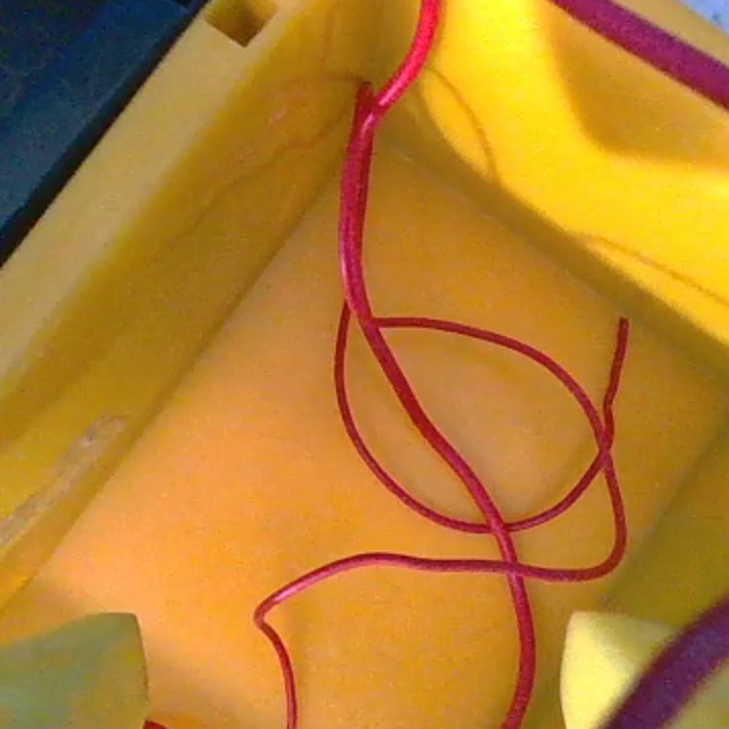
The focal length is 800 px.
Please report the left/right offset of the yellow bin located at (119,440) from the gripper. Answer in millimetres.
Approximately 44 millimetres to the left.

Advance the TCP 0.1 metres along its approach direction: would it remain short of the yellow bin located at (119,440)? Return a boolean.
False

